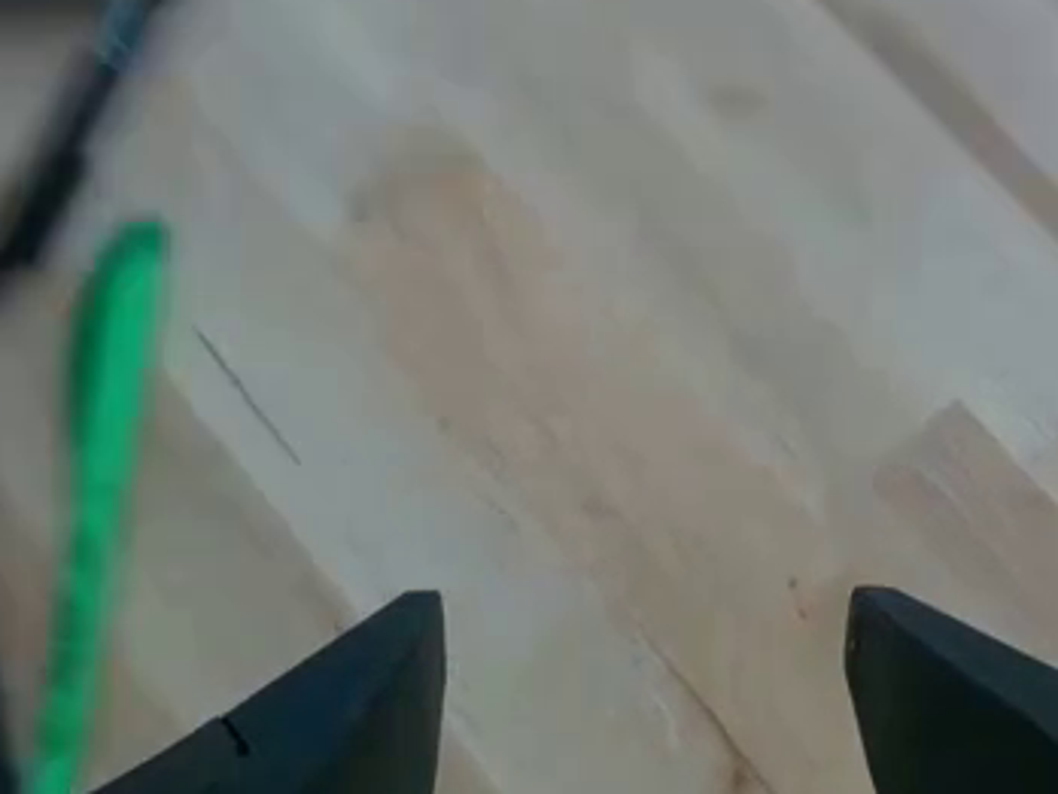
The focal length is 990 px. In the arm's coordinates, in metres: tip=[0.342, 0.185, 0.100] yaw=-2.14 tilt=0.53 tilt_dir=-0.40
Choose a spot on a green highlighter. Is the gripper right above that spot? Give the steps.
Green highlighter: at (117, 314)
Spot straight below the gripper: (676, 645)
Gap right in the picture ≈ -0.128 m
Gap up in the picture ≈ 0.075 m
Picture right, in the arm's axes = (cos(yaw), sin(yaw)) = (cos(-2.14), sin(-2.14)) = (-0.539, -0.842)
Picture up, in the arm's axes = (-sin(yaw), cos(yaw)) = (0.842, -0.539)
Move = gap right × picture right + gap up × picture up = -0.128 × (-0.539, -0.842) + 0.075 × (0.842, -0.539) = (0.132, 0.067) m
Goal = tip + move = (0.342, 0.185) + (0.132, 0.067) = (0.474, 0.252) m
Length of the move = √(0.132² + 0.067²) = 0.148 m
Lined up (within 0.02 m)? 0.148 ≥ 0.02, so no
